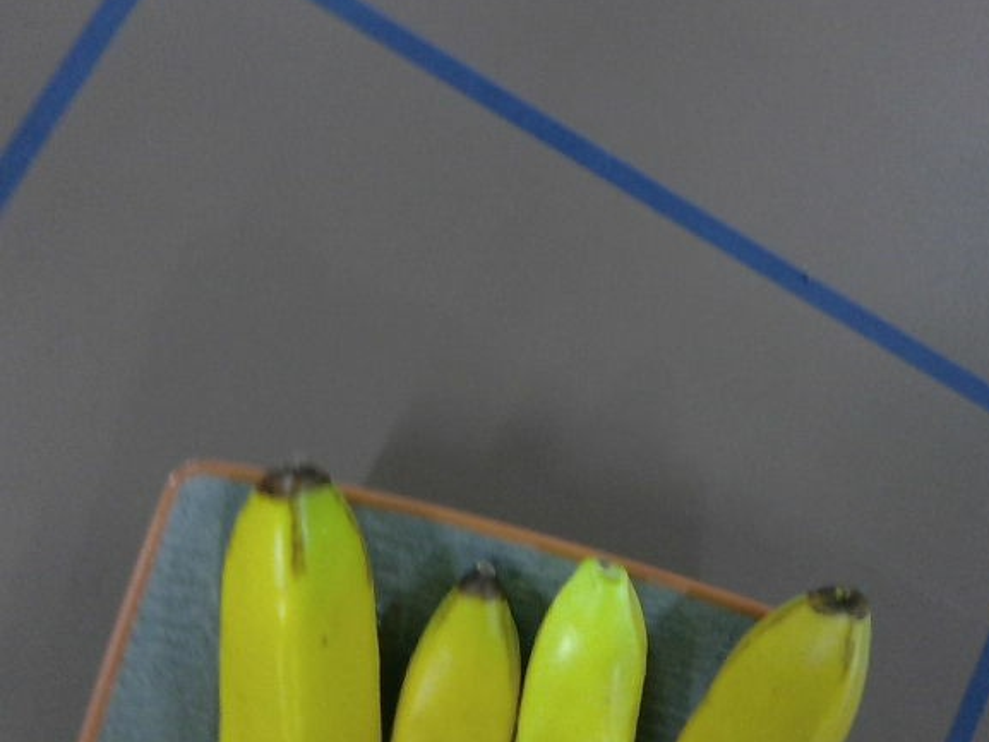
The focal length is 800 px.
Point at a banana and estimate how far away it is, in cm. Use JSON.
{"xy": [299, 607], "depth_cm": 19.1}
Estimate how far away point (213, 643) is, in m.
0.223
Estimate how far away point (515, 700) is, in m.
0.218
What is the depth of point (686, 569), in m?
0.299
